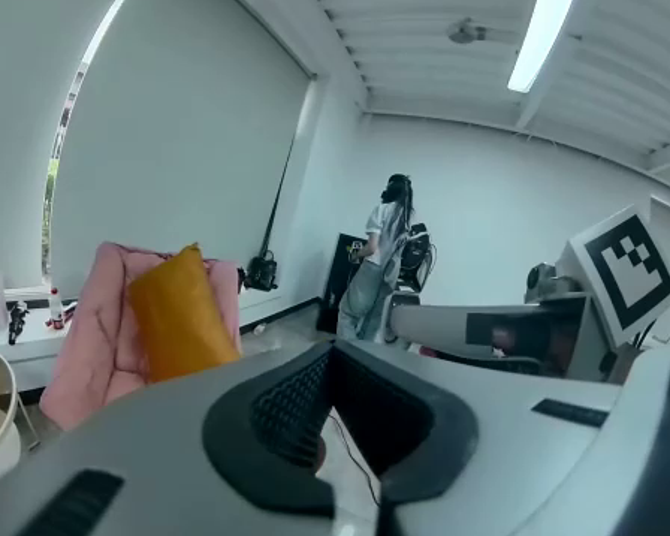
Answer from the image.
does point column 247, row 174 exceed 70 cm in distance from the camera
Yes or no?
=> Yes.
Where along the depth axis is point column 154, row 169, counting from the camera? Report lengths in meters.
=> About 0.979 m.
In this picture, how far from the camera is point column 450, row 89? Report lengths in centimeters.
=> About 179.1 cm.
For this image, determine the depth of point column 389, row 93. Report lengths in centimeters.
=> About 222.5 cm.
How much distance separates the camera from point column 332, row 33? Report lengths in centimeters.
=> About 139.1 cm.
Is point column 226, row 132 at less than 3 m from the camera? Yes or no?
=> Yes.
